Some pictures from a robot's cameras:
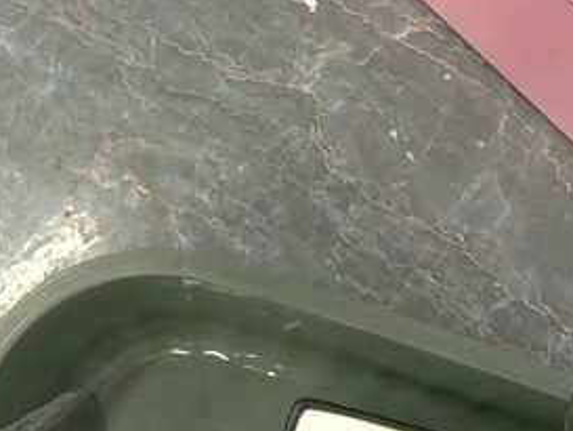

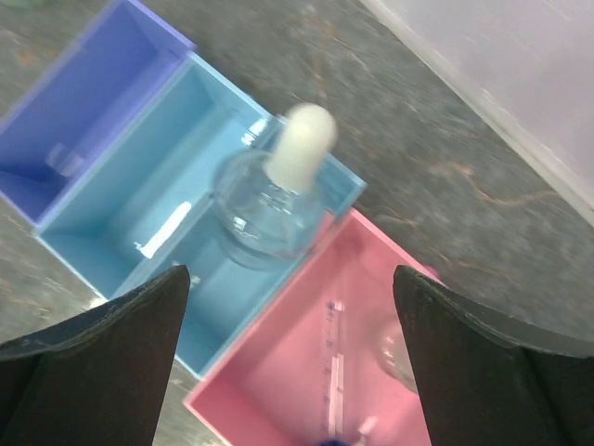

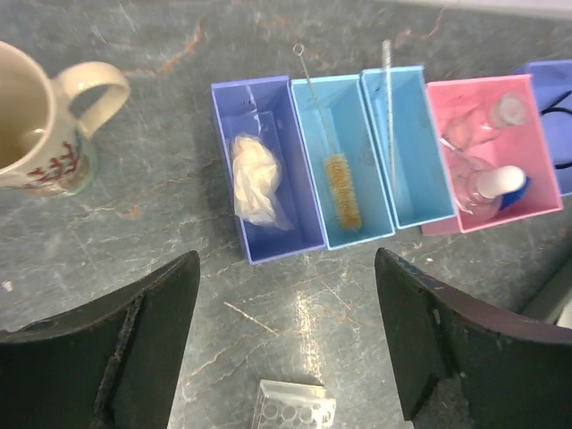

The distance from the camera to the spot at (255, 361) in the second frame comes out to 29.7 centimeters.
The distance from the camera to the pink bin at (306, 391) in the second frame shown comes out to 29.3 centimeters.
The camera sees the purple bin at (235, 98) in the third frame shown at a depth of 34.8 centimeters.
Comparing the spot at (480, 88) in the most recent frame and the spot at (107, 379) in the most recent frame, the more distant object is the spot at (480, 88) in the most recent frame.
